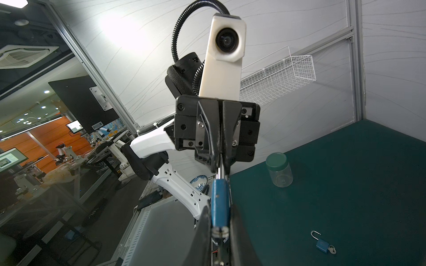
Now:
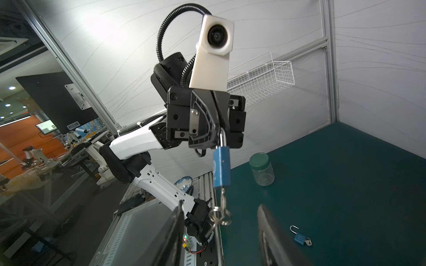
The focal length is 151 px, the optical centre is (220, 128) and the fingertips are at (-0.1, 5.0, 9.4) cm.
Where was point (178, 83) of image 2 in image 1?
[190, 87]
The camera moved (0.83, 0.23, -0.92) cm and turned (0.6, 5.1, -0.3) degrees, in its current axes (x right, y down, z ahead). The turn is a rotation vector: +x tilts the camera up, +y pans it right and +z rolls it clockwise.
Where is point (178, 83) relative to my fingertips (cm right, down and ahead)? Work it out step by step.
Same point in image 1: (190, 87)
Lens distortion: small
Corrected for the turn = (190, 87) rotated by (-0.6, -5.1, 0.3) degrees = (176, 88)
Parallax in y = 88 - 83 = 5 px, too small to triangulate
Depth ≈ 24.3 cm
Right of the camera ≈ -7.0 cm
Down from the camera ≈ -6.8 cm
From the fingertips = (right, down, depth) - fingertips = (-7.0, -6.8, 24.3) - (-0.1, 5.0, 9.4) = (-6.9, -11.8, 14.9) cm
Between the fingers? no
